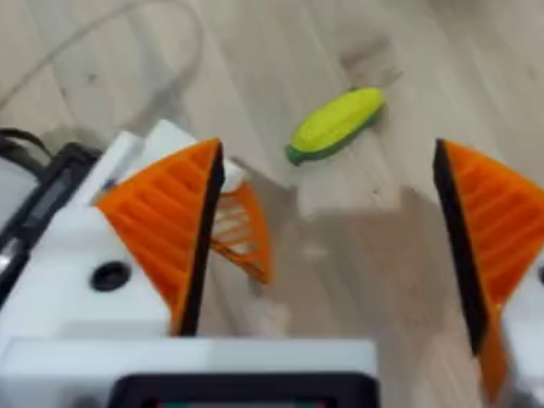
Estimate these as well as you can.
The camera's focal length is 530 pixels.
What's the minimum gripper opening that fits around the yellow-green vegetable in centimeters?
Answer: Somewhere near 3.6 cm.
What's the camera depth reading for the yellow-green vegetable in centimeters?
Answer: About 42.1 cm from the camera.
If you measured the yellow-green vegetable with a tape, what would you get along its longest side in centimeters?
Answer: Around 9.6 cm long.
